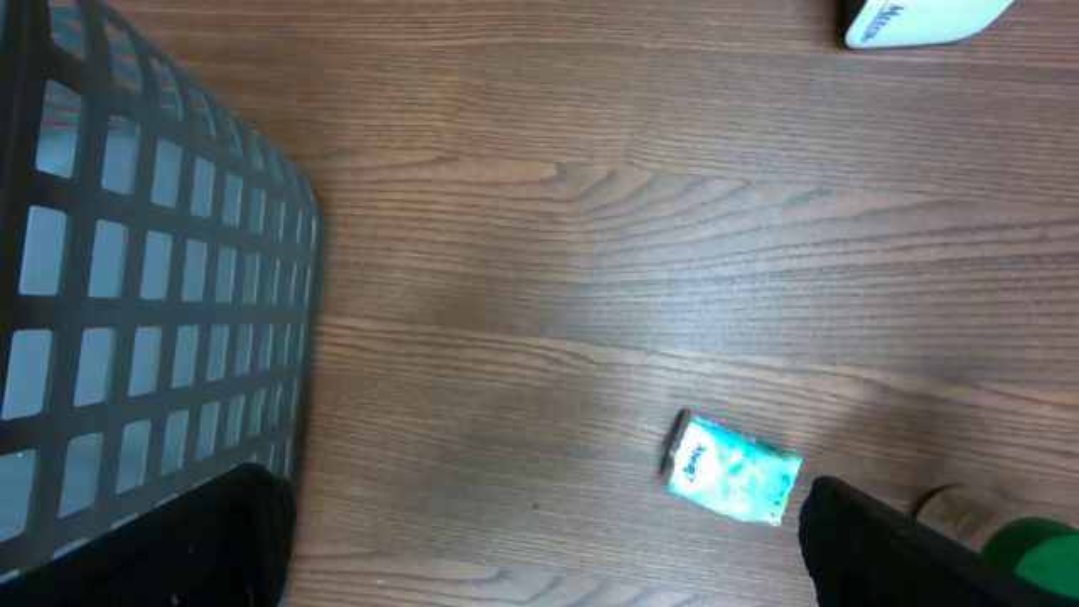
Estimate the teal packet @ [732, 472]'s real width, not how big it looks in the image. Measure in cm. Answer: Maybe 4.9 centimeters.
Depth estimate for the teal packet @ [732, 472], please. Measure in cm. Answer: I'd say 34.3 centimeters.
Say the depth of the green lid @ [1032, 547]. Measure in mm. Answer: Depth: 276 millimeters.
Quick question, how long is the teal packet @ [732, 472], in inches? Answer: 3.0 inches or so.
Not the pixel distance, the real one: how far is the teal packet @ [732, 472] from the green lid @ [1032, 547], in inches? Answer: About 5.8 inches.
